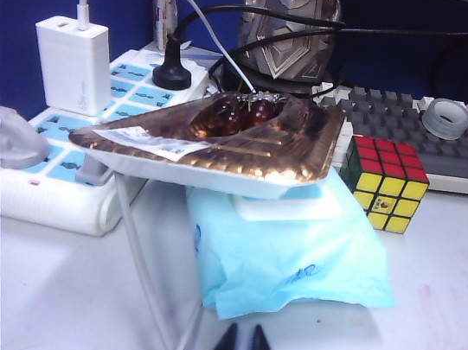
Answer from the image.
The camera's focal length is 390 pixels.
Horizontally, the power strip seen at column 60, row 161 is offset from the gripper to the left.
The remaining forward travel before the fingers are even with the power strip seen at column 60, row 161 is 0.182 meters.
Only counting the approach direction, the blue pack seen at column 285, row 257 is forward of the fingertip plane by 0.111 meters.
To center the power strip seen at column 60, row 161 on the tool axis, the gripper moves 0.150 meters left and 0.050 meters down.
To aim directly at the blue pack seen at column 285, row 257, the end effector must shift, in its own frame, down.
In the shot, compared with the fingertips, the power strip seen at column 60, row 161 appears higher.
